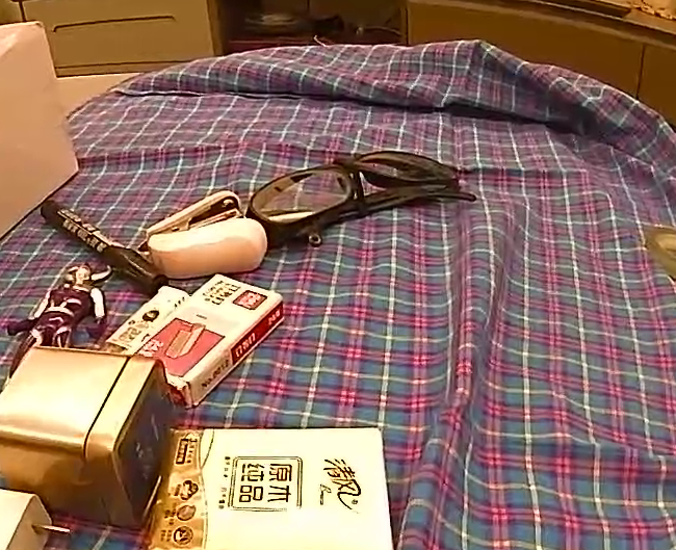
> From where this photo was taken, how far away is pixel (51, 118) in centimeters?
38.3
> how far away is pixel (468, 135) from the camera in this shot
[centimeters]
49.1
> depth of pixel (650, 400)
[centimeters]
26.1
> Tell me how far into the scene pixel (207, 387) sits, measured from the camera. [centimeters]
25.1
> Distance between pixel (650, 400) and pixel (111, 539) please
[centimeters]
23.1
> How much distance lies between pixel (207, 387) and pixel (626, 44), point to point in centimeters?
154.9
> Between pixel (49, 468) and pixel (626, 44), which is nearer the lens?
pixel (49, 468)
> Range to pixel (111, 539) in centimeters?
19.2
